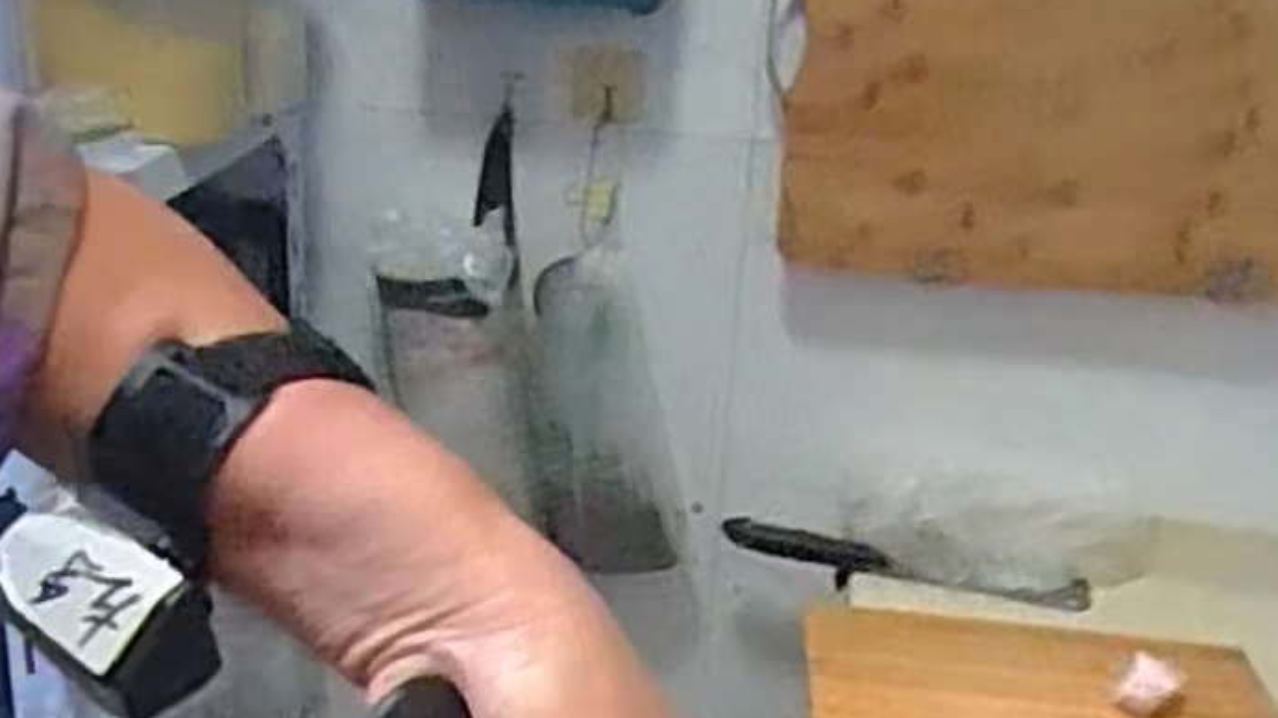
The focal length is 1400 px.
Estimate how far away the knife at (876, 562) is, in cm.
111.3
